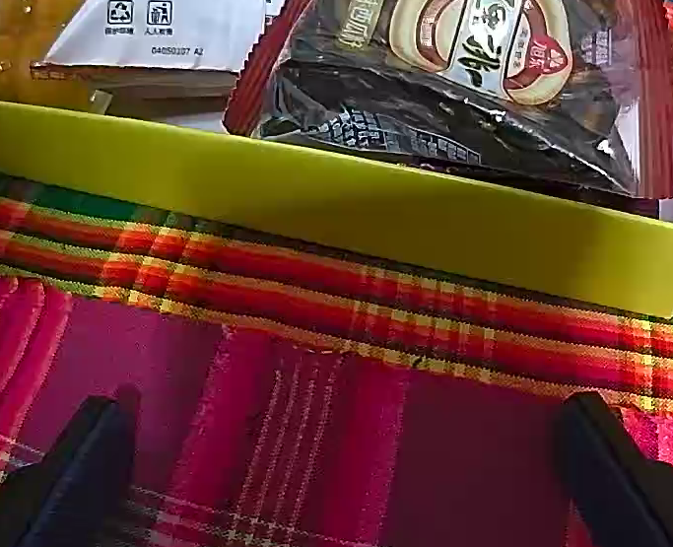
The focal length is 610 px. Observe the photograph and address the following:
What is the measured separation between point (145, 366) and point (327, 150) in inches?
2.41

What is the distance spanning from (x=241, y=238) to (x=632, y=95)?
0.313 ft

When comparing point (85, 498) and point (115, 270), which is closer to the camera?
point (85, 498)

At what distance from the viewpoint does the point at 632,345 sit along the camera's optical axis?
0.129 metres

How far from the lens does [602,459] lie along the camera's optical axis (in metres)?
0.091

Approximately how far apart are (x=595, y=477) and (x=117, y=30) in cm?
13.6

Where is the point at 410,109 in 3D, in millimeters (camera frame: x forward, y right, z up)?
(116, 15, 32)

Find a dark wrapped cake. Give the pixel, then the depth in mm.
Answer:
[469,62], 118 mm

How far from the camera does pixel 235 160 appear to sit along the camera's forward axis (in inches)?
4.90

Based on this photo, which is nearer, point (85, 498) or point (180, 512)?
point (85, 498)

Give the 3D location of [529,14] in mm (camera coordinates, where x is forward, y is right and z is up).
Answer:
(117, 42, 55)

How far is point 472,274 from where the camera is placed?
0.449ft

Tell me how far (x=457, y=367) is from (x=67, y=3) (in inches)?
5.54

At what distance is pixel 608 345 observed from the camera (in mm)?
129

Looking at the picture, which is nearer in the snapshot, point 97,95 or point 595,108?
point 595,108

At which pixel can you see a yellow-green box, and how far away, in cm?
(302, 200), 13.1 cm

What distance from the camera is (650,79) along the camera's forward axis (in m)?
0.109

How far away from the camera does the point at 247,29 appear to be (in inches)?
5.33

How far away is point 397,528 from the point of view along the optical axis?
10.9cm
